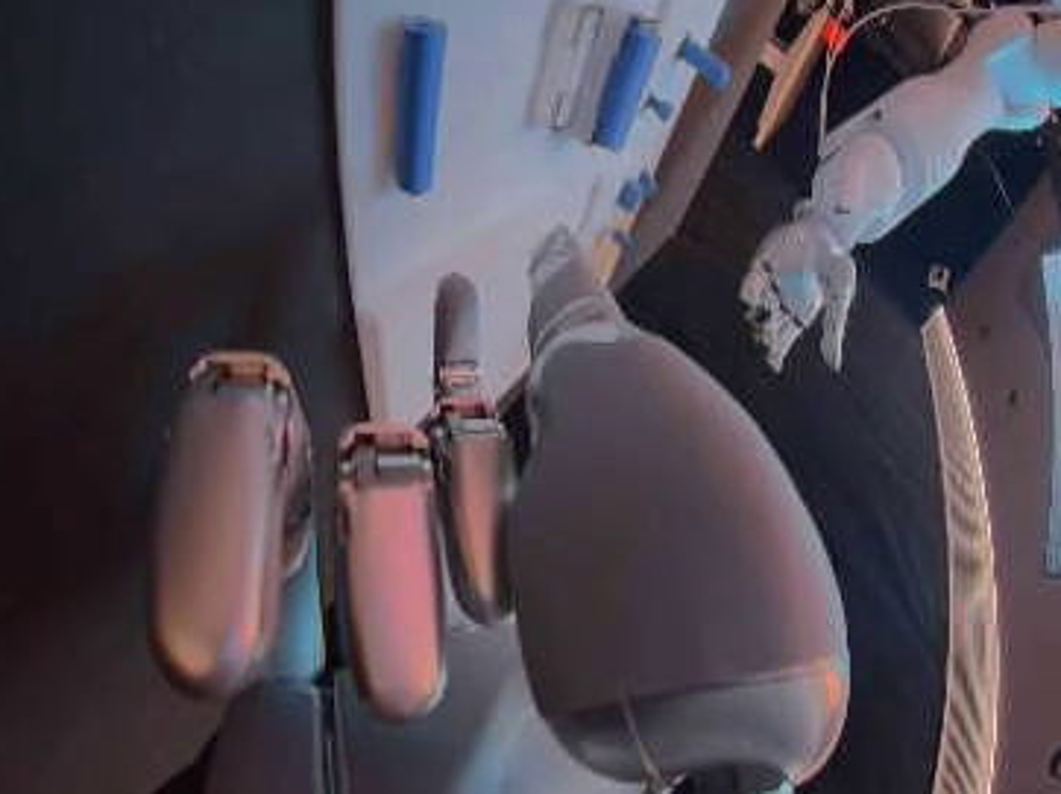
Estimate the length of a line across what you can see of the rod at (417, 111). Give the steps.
Real size ≈ 5.0 cm
Edges: (411, 195), (424, 19)
Size in the image = √((424 − 411)² + (195 − 19)²) = 176 px
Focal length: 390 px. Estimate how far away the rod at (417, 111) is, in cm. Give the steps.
Distance = focal length × real size ÷ size in the image = 390 × 5.0 ÷ 176 = 11.1 cm
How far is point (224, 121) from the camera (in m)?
0.078
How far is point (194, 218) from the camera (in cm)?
8.5
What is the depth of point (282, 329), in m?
0.137
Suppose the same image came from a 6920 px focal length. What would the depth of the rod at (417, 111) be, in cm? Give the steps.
Distance = focal length × real size ÷ size in the image = 6920 × 5.0 ÷ 176 = 196.6 cm
